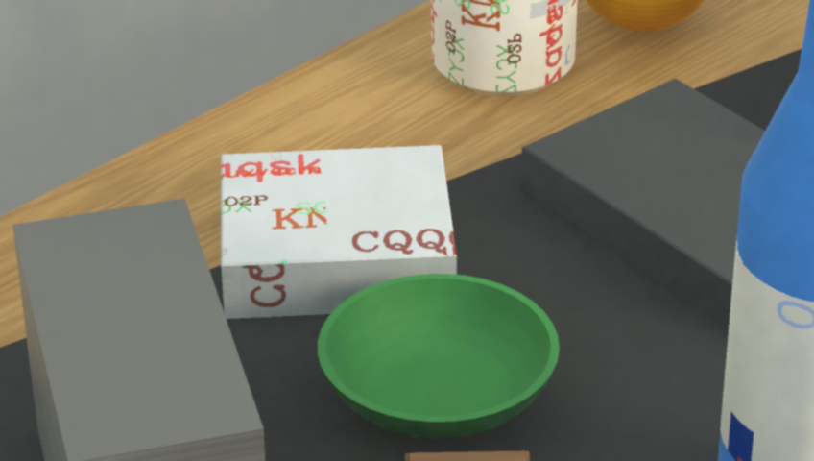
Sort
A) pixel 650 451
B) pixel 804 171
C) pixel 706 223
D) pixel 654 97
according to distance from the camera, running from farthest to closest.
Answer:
pixel 654 97
pixel 706 223
pixel 650 451
pixel 804 171

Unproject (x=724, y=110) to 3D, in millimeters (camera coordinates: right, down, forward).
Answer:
(131, -49, 1003)

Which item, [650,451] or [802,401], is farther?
[650,451]

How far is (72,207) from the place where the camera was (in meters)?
0.989

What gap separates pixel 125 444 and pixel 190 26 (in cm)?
59.6

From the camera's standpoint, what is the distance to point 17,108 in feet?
4.031

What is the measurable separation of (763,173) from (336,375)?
0.658 feet

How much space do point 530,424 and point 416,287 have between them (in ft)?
0.233

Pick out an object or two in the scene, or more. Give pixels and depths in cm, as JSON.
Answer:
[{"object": "bowl", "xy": [438, 354], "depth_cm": 89.9}]

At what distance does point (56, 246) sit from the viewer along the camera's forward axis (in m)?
0.809

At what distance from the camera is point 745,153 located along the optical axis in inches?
38.47

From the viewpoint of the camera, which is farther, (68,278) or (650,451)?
(650,451)

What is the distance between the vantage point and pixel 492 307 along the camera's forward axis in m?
0.901

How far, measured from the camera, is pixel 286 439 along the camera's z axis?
86.6cm

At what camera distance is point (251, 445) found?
73.3 cm

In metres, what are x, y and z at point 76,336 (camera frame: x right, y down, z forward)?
(-0.105, 0.034, 0.769)

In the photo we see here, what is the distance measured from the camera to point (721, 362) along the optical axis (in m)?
0.901

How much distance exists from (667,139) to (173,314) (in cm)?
28.3
